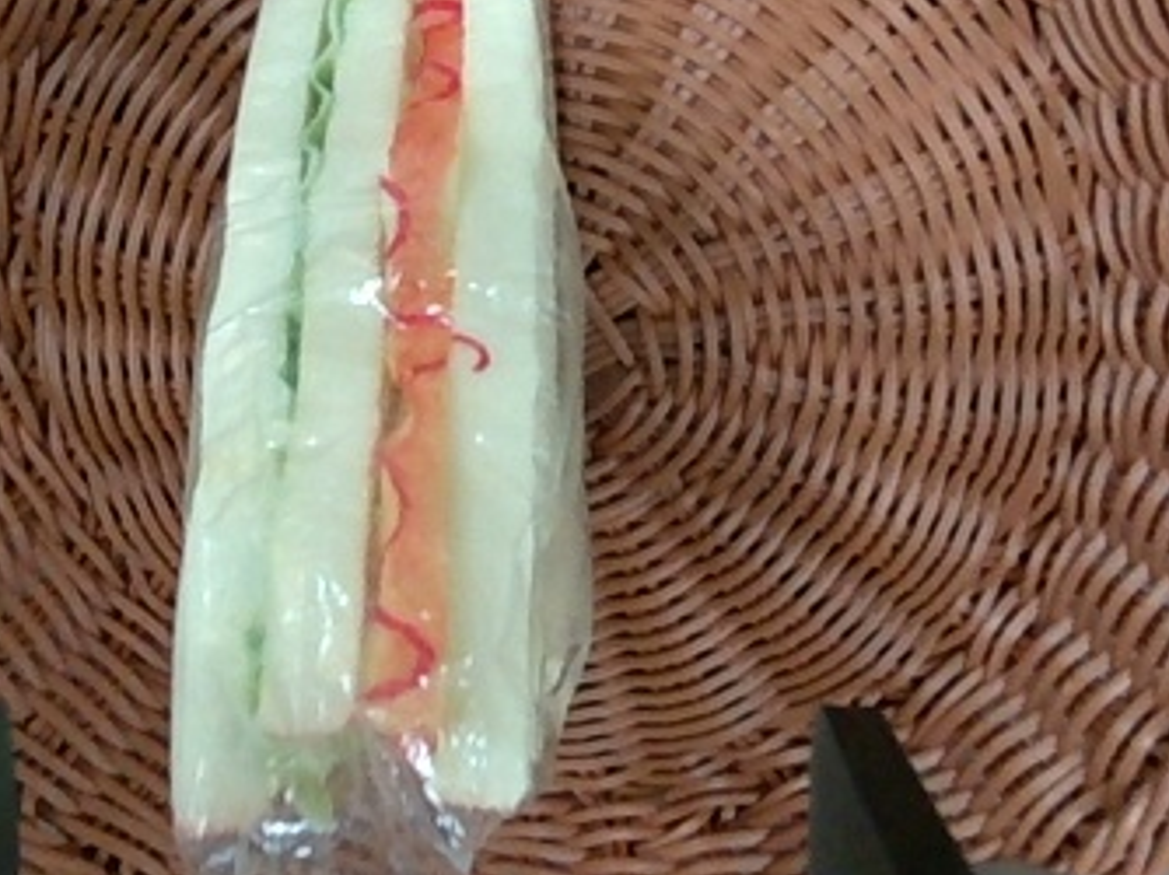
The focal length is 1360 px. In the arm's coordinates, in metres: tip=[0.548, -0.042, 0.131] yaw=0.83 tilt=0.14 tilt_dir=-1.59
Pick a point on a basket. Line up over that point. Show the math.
Basket: pixel (971, 204)
Going straight down, the gripper lands at: (435, 683)
Gap right in the picture ≈ 0.087 m
Gap up in the picture ≈ 0.041 m
Picture right, in the arm's axes = (cos(yaw), sin(yaw)) = (cos(0.83), sin(0.83)) = (0.675, 0.738)
Picture up, in the arm's axes = (-sin(yaw), cos(yaw)) = (-0.738, 0.675)
Move = gap right × picture right + gap up × picture up = 0.087 × (0.675, 0.738) + 0.041 × (-0.738, 0.675) = (0.028, 0.092) m
Goal = tip + move = (0.548, -0.042) + (0.028, 0.092) = (0.576, 0.050) m
Length of the move = √(0.028² + 0.092²) = 0.096 m
Lined up already (within 0.02 m)? 0.096 ≥ 0.02, so no
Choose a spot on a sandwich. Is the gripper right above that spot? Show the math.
Sandwich: pixel (393, 379)
Going straight down, the gripper lands at: (435, 683)
Gap right in the picture ≈ -0.009 m
Gap up in the picture ≈ 0.032 m
Picture right, in the arm's axes = (cos(yaw), sin(yaw)) = (cos(0.83), sin(0.83)) = (0.675, 0.738)
Picture up, in the arm's axes = (-sin(yaw), cos(yaw)) = (-0.738, 0.675)
Move = gap right × picture right + gap up × picture up = -0.009 × (0.675, 0.738) + 0.032 × (-0.738, 0.675) = (-0.030, 0.015) m
Goal = tip + move = (0.548, -0.042) + (-0.030, 0.015) = (0.518, -0.027) m
Length of the move = √((-0.030)² + 0.015²) = 0.034 m
Lined up (within 0.02 m)? 0.034 ≥ 0.02, so no
